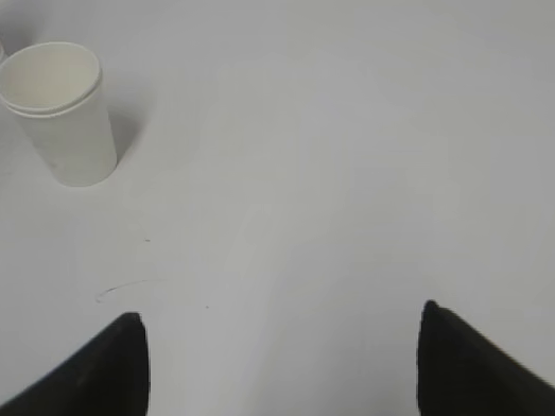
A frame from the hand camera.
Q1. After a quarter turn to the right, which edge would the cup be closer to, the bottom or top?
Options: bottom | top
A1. top

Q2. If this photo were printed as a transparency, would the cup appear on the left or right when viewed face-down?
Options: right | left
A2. right

